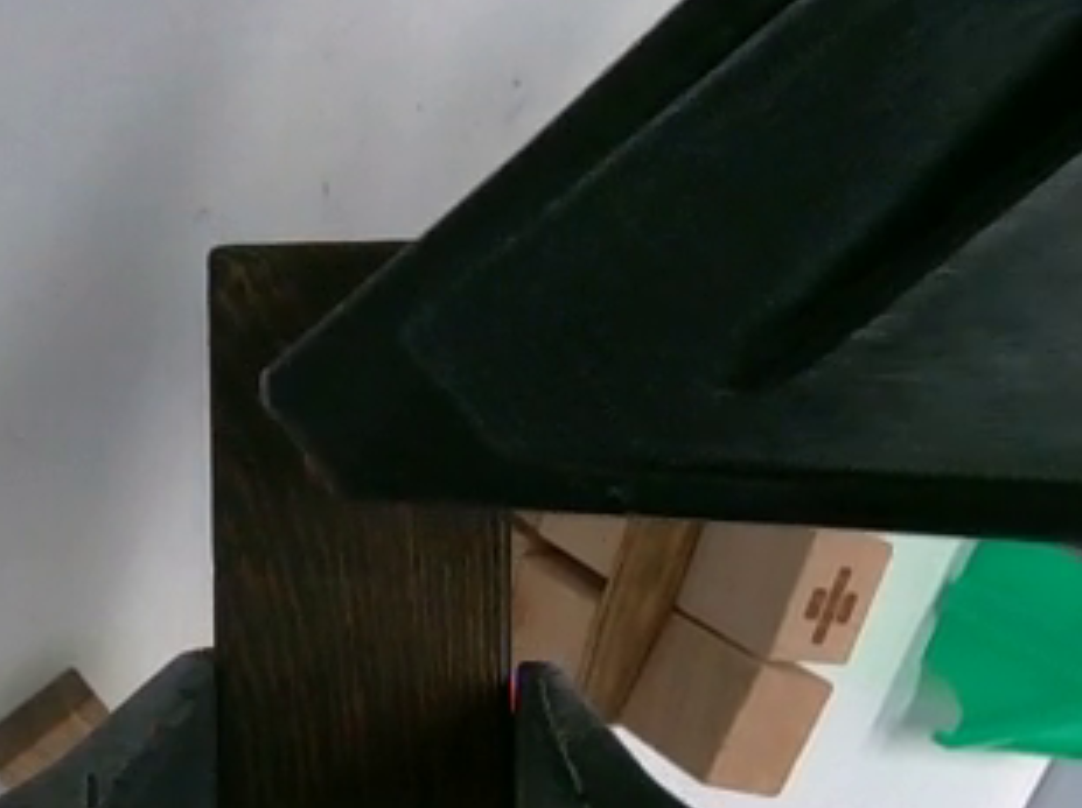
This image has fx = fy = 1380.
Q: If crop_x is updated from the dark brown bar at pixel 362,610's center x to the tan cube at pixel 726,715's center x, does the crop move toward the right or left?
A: right
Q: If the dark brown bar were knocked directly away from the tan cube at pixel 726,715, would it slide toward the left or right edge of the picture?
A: left
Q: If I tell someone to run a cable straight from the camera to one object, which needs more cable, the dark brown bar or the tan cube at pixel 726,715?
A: the tan cube
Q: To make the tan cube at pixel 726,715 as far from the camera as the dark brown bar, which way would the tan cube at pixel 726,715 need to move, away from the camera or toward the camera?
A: toward the camera
